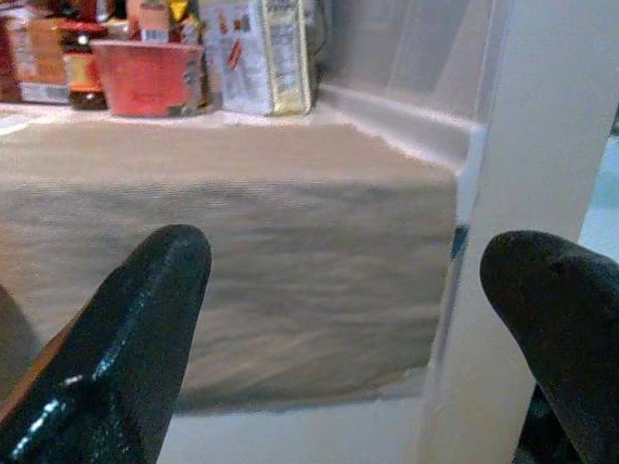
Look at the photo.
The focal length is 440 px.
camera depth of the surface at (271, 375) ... 335 millimetres
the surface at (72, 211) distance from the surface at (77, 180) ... 19 millimetres
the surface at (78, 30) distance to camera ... 554 millimetres
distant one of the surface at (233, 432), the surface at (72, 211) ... the surface at (233, 432)
